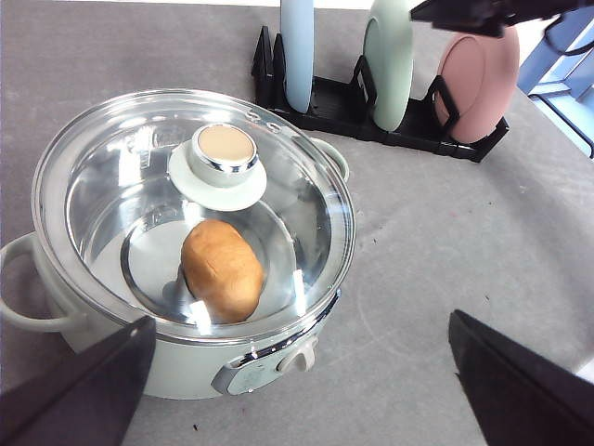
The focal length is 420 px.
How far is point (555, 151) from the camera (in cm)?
86.4
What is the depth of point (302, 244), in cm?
43.2
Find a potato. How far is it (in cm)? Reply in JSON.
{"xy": [224, 273], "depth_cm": 33.9}
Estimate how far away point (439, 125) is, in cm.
72.8
